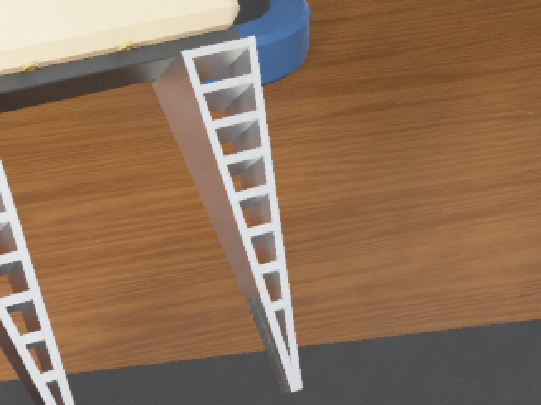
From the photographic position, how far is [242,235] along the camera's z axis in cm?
43.6

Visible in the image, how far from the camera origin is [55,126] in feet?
2.61

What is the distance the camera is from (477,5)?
0.97 metres

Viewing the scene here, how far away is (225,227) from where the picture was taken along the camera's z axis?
1.453 feet

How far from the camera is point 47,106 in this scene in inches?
32.21

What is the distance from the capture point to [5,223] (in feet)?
1.32

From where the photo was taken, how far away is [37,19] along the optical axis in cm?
41.5
